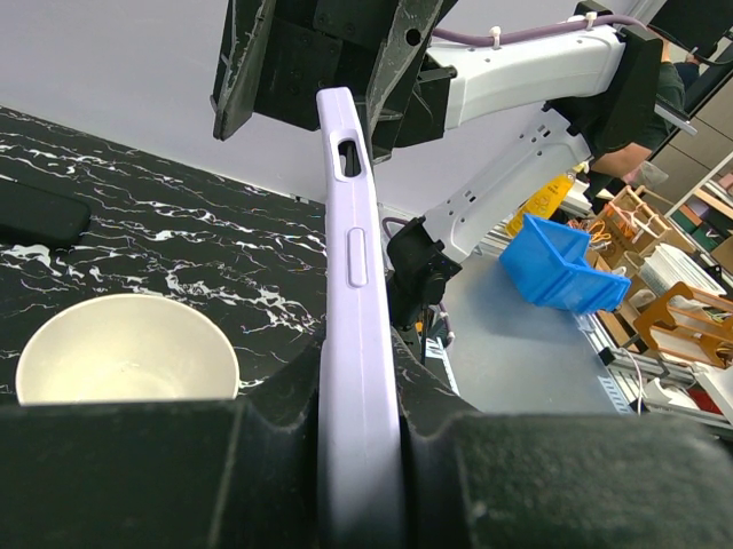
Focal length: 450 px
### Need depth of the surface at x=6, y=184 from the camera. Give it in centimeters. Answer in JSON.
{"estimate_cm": 49.3}

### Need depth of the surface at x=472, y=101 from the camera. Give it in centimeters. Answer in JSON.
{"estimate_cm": 38.0}

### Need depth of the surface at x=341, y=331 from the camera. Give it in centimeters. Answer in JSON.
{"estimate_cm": 8.1}

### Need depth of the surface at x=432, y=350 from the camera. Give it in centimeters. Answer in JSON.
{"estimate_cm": 63.9}

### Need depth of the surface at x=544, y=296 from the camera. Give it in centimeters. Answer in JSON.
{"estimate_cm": 85.2}

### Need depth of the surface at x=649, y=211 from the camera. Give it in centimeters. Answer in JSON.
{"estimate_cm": 345.8}

